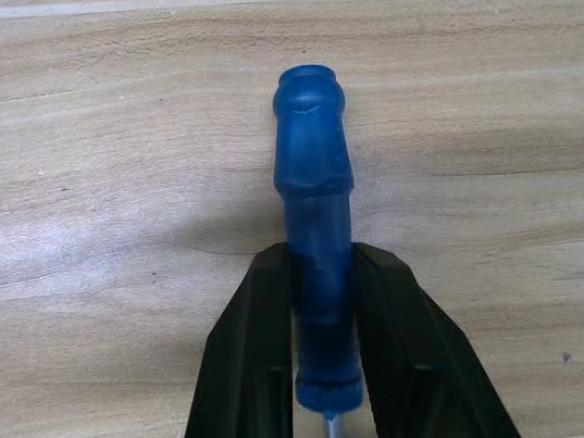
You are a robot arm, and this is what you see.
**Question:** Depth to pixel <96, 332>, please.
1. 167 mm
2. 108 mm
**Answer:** 2. 108 mm

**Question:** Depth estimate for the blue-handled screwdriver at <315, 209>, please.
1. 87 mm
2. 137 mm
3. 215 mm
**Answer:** 1. 87 mm

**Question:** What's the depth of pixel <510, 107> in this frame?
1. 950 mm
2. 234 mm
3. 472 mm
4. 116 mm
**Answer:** 4. 116 mm

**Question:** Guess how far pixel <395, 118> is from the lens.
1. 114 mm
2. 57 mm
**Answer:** 1. 114 mm

